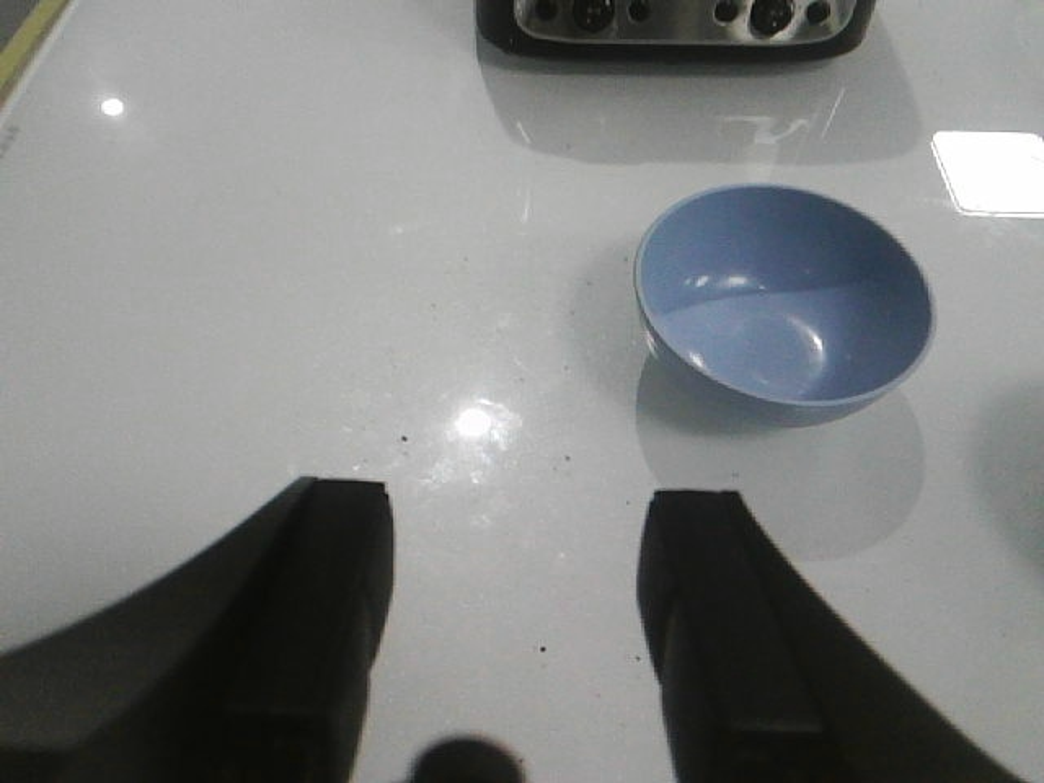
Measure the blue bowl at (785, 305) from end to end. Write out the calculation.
Physical size ≈ 13.2 cm
Edges: (640, 245), (920, 358)
Apparent size = √((920 − 640)² + (358 − 245)²) = 302 px
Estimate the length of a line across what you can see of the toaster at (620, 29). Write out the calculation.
Physical size ≈ 25.3 cm
Edges: (480, 29), (865, 29)
Apparent size = 865 − 480 = 385 px
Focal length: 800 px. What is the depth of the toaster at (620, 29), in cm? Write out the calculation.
Depth = focal length × physical size / apparent size = 800 × 25.3 / 385 = 52.6 cm
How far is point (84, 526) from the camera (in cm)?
35.5
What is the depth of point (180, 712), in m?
0.071
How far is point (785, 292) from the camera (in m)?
0.429
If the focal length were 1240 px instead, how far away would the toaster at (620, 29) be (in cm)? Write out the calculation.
Depth = focal length × physical size / apparent size = 1240 × 25.3 / 385 = 81.5 cm
